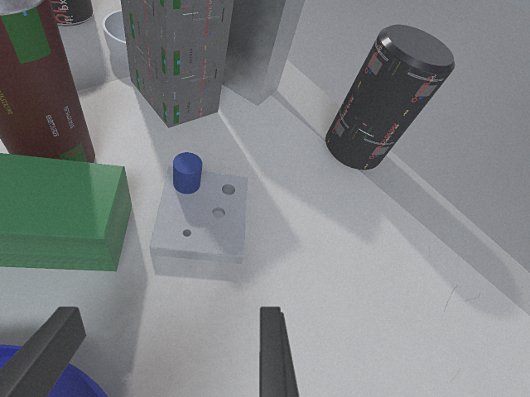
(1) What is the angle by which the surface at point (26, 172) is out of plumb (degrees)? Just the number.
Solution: 90
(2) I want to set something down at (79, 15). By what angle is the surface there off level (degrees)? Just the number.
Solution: 90
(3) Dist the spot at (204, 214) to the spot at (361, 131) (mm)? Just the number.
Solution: 162
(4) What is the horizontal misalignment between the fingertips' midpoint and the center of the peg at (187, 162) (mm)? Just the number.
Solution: 128
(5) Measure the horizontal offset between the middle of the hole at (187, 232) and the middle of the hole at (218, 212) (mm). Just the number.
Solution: 30
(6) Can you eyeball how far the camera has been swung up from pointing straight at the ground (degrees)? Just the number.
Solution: 38
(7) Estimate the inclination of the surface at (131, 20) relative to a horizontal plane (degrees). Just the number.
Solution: 90
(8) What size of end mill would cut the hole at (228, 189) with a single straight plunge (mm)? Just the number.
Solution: 11
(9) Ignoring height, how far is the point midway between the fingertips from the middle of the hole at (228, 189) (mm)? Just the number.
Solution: 130
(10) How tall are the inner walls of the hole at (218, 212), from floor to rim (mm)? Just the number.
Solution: 5
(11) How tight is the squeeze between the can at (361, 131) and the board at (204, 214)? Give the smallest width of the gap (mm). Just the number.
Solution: 105
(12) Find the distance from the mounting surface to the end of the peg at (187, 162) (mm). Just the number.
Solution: 25
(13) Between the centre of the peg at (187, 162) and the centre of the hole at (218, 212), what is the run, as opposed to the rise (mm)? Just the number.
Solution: 37
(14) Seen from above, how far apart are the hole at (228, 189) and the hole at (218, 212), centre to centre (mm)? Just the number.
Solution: 25
